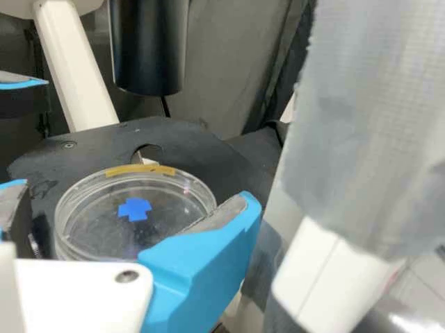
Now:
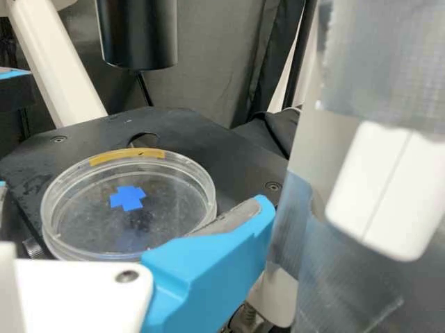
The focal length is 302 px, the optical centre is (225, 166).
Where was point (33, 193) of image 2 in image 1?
[38, 198]
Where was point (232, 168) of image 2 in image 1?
[228, 189]
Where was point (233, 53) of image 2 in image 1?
[252, 58]
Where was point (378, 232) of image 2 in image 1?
[308, 314]
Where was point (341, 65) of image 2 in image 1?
[295, 159]
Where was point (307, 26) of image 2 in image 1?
hidden
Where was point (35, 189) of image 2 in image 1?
[40, 194]
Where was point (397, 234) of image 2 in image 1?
[323, 320]
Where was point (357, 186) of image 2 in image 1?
[296, 269]
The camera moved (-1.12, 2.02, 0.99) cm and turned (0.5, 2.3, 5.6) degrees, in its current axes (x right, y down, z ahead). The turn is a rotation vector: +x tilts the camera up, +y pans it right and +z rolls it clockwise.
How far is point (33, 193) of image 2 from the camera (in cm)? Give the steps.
Same point in image 1: (38, 198)
Lens distortion: small
Corrected for the turn = (38, 198) rotated by (-0.5, -2.3, -5.6) degrees = (25, 221)
Shift in y = 221 - 193 = 28 px
Pixels from centre = 221 - 166 = 55 px
Depth = (focal length * move down - pixels from centre * move ahead) / shift = (302 * 2.02 - 55 * 0.99) / 28 = (610.04 - 54.45) / 28 = 555.59 / 28 = 19.8 cm
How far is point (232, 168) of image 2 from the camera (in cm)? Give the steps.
Same point in image 1: (228, 189)
Lens distortion: small
Corrected for the turn = (228, 189) rotated by (-0.5, -2.3, -5.6) degrees = (218, 192)
Shift in y = 192 - 168 = 24 px
Pixels from centre = 192 - 166 = 26 px
Depth = (focal length * move down - pixels from centre * move ahead) / shift = (302 * 2.02 - 26 * 0.99) / 24 = (610.04 - 25.74) / 24 = 584.3 / 24 = 24.3 cm
